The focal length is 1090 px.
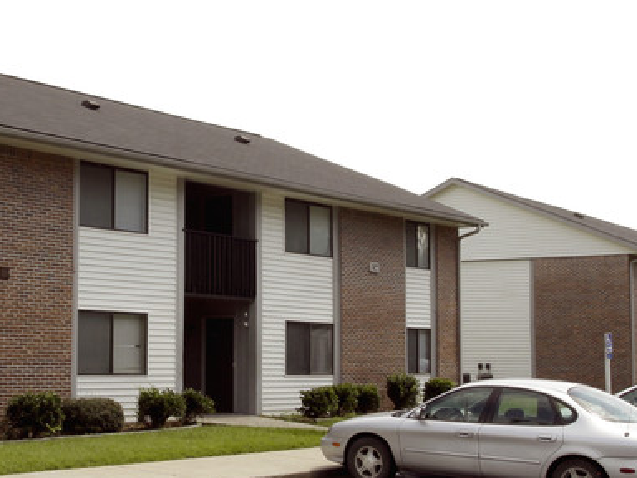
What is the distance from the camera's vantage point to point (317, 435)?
19.6 metres

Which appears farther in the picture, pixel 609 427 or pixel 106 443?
pixel 106 443

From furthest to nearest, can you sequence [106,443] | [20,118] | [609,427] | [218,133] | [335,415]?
[218,133] → [335,415] → [20,118] → [106,443] → [609,427]

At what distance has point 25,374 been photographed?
18940 millimetres

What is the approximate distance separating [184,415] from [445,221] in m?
12.2

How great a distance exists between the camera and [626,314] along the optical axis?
41856 mm

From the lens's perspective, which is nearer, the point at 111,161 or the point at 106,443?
the point at 106,443

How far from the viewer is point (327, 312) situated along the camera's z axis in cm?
2718

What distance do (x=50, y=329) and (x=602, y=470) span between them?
10.7 meters

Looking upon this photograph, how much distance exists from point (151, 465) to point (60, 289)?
6222mm

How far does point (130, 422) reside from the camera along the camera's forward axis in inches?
825

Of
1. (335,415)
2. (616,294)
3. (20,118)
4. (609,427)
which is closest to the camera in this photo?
(609,427)

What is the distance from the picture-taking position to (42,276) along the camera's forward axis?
19.5 m

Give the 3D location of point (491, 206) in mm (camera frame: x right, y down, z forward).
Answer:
(6596, -1272, 44354)

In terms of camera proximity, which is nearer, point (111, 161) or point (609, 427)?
point (609, 427)

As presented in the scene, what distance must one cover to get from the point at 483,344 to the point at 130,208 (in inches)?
975

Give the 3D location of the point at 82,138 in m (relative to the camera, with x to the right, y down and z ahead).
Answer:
(-4.42, -1.88, 20.00)

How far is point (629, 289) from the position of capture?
4197 centimetres

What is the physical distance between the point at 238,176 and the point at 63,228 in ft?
15.8

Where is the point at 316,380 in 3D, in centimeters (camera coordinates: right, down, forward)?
(-13, 343, 2673)

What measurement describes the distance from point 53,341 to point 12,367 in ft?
3.74

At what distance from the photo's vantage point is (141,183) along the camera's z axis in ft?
72.2

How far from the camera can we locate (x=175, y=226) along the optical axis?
74.8 feet
